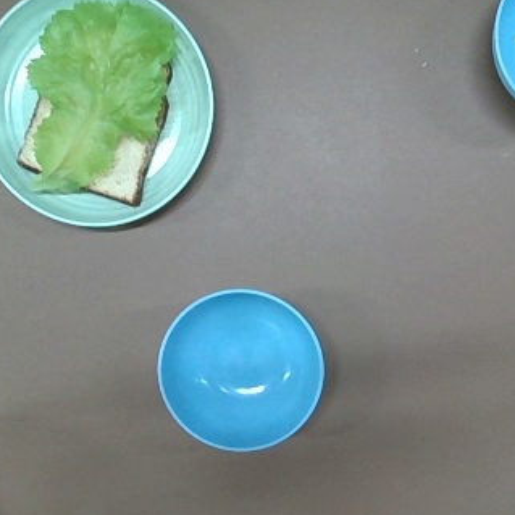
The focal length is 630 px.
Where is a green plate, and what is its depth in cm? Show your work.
Location: (2, 94)
Opposite edges: (4, 16), (180, 191)
Size in the image = √((180 − 4)² + (191 − 16)²) = 248 px
Real size ≈ 20.2 cm
Depth = focal length × real size / size in the image = 630 × 20.2 / 248 = 51.3 cm
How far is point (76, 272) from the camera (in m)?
0.55
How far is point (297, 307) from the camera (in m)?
0.56
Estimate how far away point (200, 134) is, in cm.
52.8
